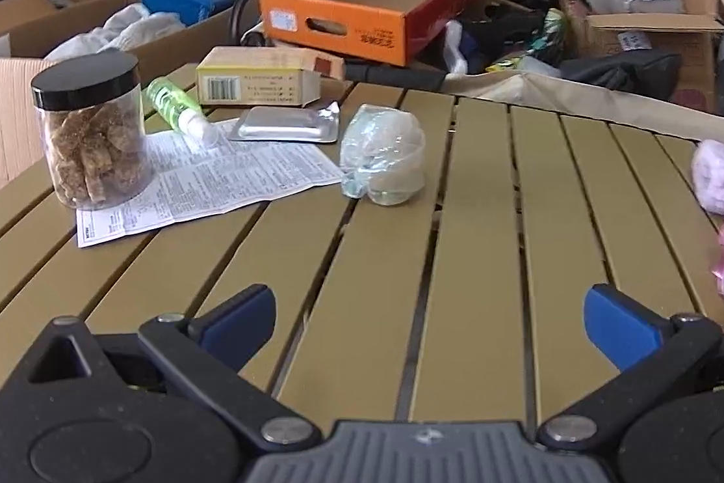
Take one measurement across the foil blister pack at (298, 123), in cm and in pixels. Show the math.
Physical size ~ 9.4 cm
Endpoints: (238, 123), (339, 123)
Size in the image = 339 - 238 = 101 px
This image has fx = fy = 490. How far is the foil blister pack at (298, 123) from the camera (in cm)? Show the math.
Depth = focal length * physical size / size in the image = 490 * 9.4 / 101 = 45.6 cm
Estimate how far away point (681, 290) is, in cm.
29.3
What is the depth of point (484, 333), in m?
0.249
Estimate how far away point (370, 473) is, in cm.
5.1
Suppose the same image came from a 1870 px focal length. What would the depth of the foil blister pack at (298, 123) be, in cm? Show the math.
Depth = focal length * physical size / size in the image = 1870 * 9.4 / 101 = 174.0 cm
